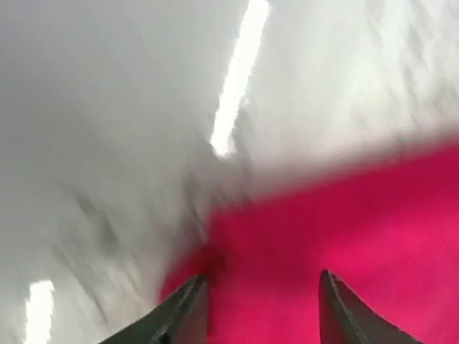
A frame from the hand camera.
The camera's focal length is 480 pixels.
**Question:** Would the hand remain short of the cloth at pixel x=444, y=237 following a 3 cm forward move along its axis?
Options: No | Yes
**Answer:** Yes

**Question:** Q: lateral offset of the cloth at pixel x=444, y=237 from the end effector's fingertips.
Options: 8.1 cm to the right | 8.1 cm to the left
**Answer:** 8.1 cm to the right

